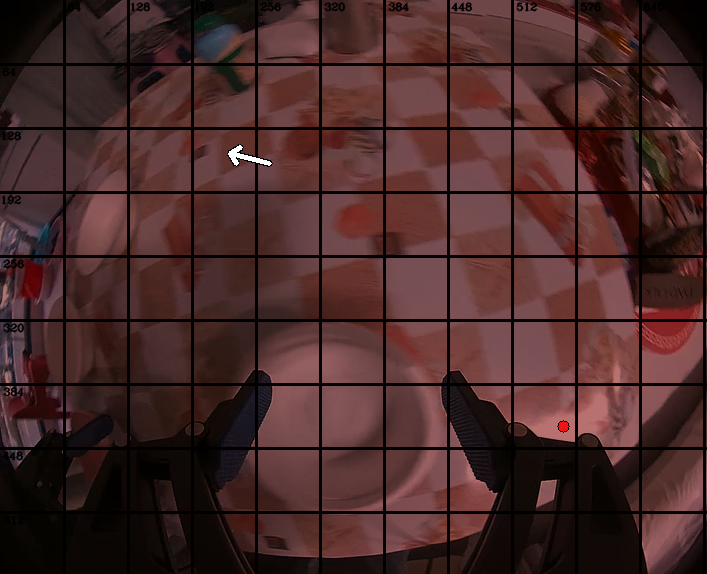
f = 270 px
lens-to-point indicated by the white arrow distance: 26 centimetres
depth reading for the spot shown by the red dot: 20 centimetres
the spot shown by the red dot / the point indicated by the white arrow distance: 47 centimetres
